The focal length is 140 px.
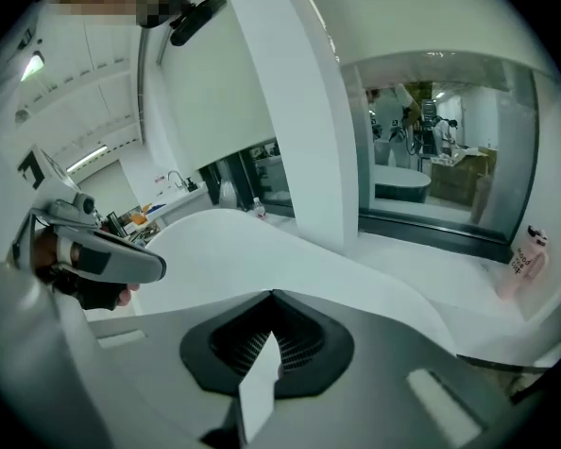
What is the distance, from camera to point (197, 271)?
79.8 cm

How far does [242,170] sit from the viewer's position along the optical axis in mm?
1177

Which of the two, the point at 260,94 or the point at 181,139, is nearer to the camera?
the point at 260,94

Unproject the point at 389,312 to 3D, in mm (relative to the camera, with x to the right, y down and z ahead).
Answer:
(331, 266, 336)

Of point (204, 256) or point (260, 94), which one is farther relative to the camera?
point (204, 256)

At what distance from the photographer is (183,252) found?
77.4 centimetres

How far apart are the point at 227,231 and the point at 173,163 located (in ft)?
4.515

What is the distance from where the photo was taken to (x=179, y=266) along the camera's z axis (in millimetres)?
744

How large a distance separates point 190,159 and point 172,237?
3.762ft

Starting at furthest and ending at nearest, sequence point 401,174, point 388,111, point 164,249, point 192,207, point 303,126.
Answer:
point 192,207 → point 164,249 → point 401,174 → point 388,111 → point 303,126

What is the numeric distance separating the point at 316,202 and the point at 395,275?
1.279 feet

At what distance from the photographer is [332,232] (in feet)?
1.616

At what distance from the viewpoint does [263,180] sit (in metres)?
1.304

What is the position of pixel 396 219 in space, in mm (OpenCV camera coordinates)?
(572, -21, 602)

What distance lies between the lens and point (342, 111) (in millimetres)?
322

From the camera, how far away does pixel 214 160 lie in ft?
3.421

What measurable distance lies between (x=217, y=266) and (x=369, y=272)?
2.693 feet

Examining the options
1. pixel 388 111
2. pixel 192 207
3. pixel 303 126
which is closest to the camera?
pixel 303 126

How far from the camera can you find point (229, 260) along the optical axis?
0.849 meters

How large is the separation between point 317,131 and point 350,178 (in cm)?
17.9

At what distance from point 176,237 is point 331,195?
2.901ft

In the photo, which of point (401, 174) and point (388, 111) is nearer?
point (388, 111)

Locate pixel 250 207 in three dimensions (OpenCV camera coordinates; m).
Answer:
(-0.281, -0.161, 1.326)
